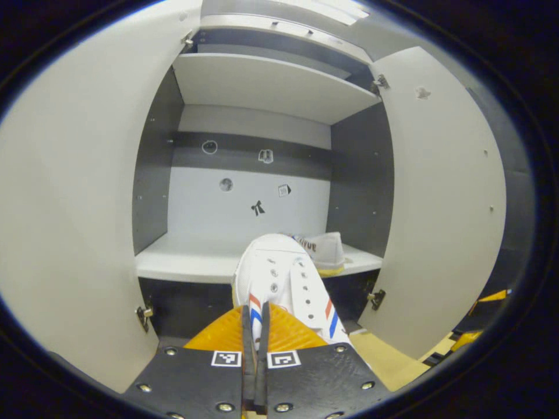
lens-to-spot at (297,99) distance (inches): 9.6
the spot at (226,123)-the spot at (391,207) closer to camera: spot at (391,207)
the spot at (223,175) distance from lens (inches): 11.5
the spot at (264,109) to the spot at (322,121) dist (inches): 4.7
